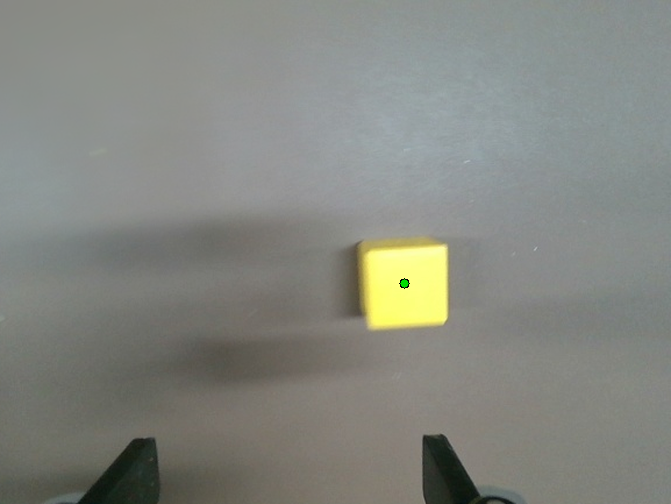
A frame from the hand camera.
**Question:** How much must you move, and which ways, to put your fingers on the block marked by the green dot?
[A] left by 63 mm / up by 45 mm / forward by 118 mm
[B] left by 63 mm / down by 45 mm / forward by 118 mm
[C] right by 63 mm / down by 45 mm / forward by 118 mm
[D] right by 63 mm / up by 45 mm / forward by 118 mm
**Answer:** [D] right by 63 mm / up by 45 mm / forward by 118 mm

